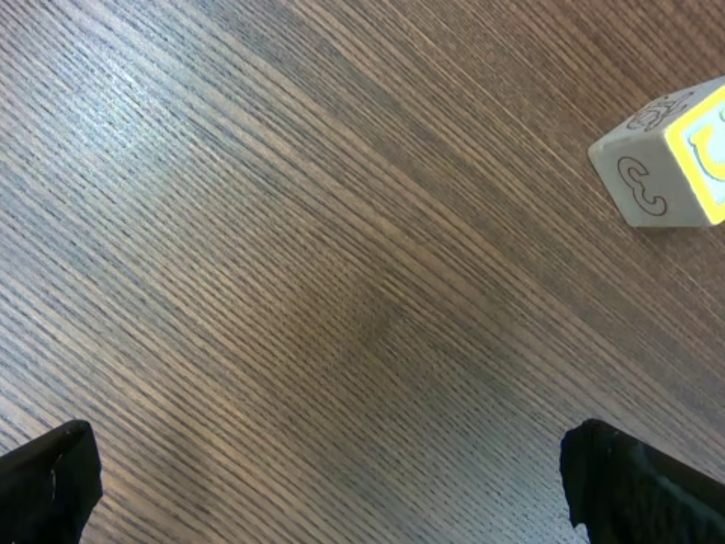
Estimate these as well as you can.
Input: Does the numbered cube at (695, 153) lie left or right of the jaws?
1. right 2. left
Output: 1. right
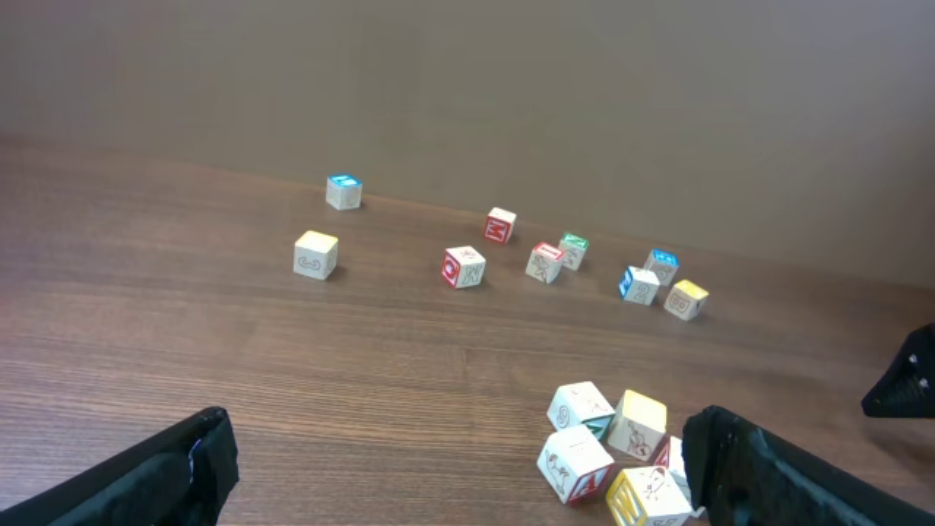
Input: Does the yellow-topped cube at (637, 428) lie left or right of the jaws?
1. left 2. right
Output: 2. right
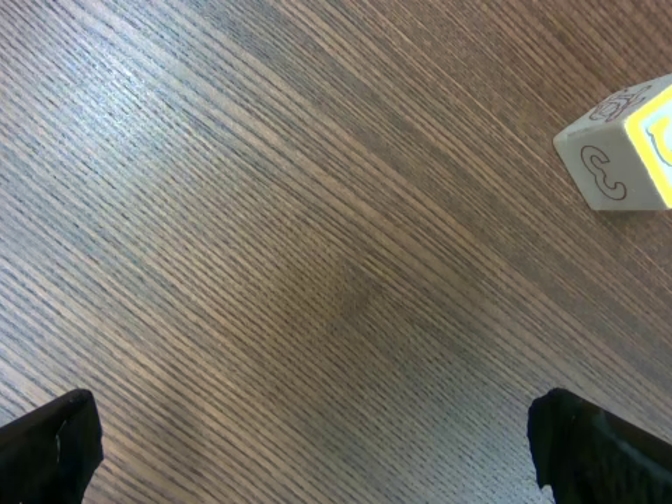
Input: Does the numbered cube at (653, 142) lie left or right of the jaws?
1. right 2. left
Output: 1. right
